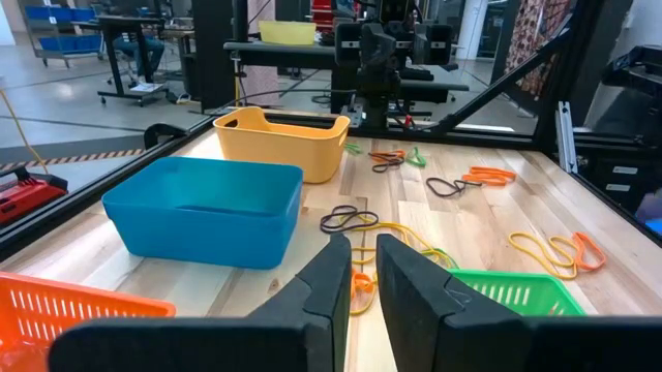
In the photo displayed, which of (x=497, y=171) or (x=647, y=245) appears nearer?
(x=647, y=245)

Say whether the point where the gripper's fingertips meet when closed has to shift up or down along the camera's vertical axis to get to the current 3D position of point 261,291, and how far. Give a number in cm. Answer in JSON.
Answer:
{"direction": "down", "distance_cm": 7.8}

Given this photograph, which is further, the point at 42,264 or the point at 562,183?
the point at 562,183

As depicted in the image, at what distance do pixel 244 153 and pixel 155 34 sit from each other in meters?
5.26

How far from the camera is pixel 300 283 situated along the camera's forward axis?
71 mm

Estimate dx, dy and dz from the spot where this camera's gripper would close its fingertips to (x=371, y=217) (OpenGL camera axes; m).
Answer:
(0.040, -0.018, -0.333)

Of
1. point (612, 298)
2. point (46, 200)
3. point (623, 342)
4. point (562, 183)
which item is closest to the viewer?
point (623, 342)

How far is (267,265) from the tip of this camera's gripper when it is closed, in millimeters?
248

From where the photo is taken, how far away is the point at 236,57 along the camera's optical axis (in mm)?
1094

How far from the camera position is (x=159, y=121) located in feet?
11.57

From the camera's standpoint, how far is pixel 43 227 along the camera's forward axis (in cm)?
37.6

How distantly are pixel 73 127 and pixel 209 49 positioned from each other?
1529 mm

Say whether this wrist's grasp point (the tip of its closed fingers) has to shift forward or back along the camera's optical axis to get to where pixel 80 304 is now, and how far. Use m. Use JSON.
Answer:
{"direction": "forward", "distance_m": 0.121}

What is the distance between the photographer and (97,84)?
480.6 centimetres

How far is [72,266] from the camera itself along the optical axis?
334 mm

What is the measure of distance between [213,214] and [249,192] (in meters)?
0.12

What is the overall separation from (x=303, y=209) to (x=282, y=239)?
123 mm

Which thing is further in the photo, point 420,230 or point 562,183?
point 562,183

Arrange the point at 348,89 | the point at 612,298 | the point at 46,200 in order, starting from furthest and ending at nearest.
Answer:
the point at 46,200
the point at 348,89
the point at 612,298

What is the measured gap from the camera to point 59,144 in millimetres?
2862

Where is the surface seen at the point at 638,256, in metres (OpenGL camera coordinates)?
(0.357, -0.079, -0.388)

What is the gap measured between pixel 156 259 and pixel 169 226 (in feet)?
0.17

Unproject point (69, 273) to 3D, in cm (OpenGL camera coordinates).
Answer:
(-25.9, -8.2, -32.5)

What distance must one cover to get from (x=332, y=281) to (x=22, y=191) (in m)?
1.82

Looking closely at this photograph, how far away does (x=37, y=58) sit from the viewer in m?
5.34

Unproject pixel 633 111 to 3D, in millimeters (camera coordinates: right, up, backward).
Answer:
(656, 171, -726)

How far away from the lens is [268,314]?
57 mm
